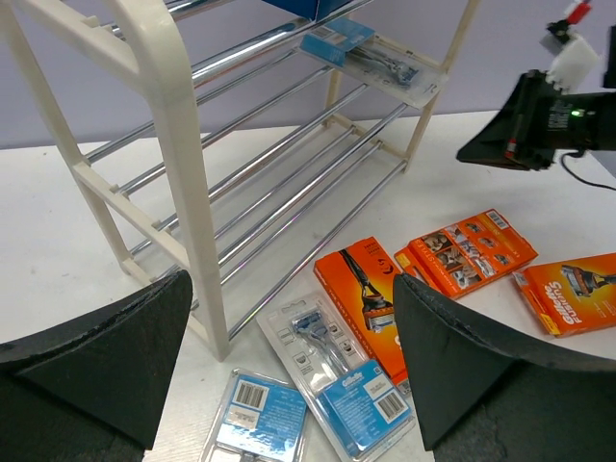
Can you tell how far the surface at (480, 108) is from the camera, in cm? 81.4
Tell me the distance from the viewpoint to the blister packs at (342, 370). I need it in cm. 43.9
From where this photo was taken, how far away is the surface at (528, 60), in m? 0.740
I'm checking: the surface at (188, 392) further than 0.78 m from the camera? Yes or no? No.
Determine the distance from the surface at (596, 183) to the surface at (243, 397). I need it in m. 0.750
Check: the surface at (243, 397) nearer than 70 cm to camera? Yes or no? Yes.
